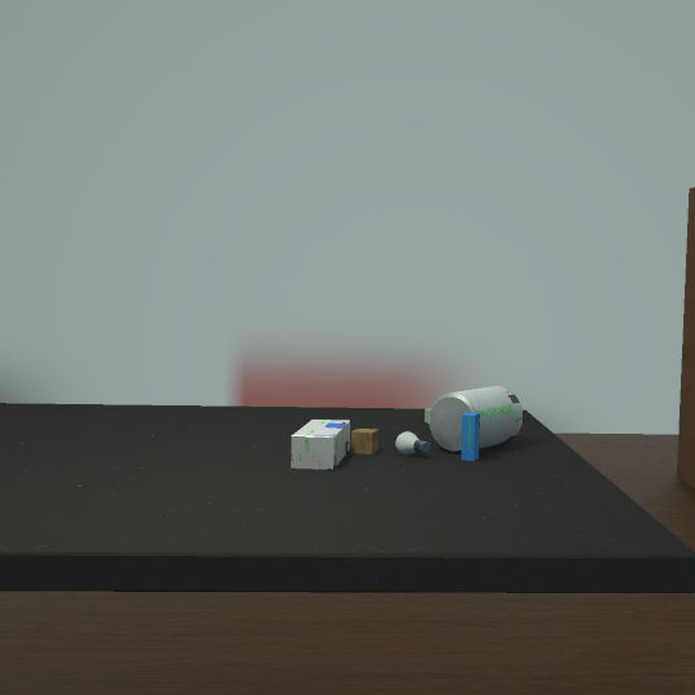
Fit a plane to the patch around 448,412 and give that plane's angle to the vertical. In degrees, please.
About 0 degrees.
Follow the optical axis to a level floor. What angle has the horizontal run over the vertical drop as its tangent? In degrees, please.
About 86 degrees.
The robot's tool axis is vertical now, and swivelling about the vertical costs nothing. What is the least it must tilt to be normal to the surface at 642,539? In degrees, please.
About 0 degrees.
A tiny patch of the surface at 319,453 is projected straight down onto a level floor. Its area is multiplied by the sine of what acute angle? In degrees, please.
About 0 degrees.
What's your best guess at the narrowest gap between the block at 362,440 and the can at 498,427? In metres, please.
About 0.063 m.
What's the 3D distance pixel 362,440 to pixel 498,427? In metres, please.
About 0.168 m.
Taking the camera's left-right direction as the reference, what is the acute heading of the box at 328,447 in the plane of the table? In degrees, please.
About 81 degrees.
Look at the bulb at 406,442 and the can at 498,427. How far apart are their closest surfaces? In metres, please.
About 0.027 m.
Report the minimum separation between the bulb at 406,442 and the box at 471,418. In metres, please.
About 0.038 m.
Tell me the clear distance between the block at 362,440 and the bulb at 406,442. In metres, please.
About 0.027 m.
